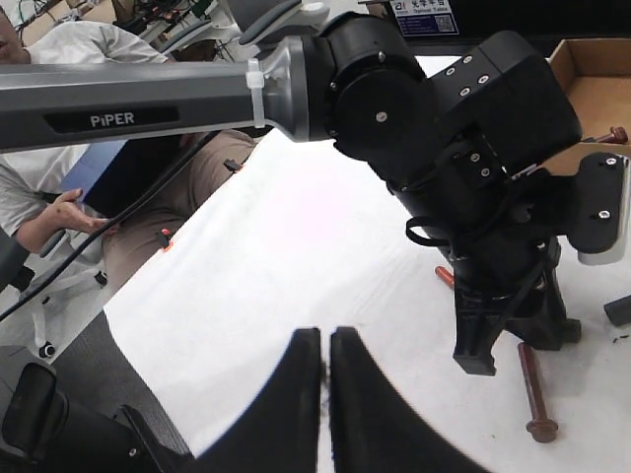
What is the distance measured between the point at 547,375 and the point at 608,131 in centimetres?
26.1

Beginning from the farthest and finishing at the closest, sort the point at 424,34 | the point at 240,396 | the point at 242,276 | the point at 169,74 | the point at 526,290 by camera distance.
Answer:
the point at 424,34 > the point at 242,276 > the point at 240,396 > the point at 526,290 > the point at 169,74

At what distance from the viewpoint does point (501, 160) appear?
0.845ft

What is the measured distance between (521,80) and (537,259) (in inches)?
4.56

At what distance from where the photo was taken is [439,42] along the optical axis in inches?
31.97

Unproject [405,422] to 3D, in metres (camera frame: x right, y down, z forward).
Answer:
(0.013, 0.032, 0.075)

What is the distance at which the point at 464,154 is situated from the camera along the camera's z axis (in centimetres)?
25.8

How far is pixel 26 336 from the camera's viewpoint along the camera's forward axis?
2351 millimetres

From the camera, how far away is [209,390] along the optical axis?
0.527 m

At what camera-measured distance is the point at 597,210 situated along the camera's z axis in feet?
0.889

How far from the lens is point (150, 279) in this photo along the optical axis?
729mm

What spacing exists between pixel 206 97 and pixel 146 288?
0.541 m

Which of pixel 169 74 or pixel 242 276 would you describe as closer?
pixel 169 74

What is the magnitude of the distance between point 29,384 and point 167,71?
0.363 meters

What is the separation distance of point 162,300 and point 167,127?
48.6 centimetres

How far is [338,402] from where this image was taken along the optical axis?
81 millimetres

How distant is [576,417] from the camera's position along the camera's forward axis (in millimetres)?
341

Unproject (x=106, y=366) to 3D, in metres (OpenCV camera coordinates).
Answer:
(-0.284, 0.200, 0.647)

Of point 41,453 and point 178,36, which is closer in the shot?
point 41,453

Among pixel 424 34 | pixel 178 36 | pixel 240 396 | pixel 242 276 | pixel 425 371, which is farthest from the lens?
pixel 178 36

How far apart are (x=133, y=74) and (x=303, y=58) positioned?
0.273 ft

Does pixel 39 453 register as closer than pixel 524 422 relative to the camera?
No

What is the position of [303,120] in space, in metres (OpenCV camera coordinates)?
(-0.009, -0.048, 0.246)
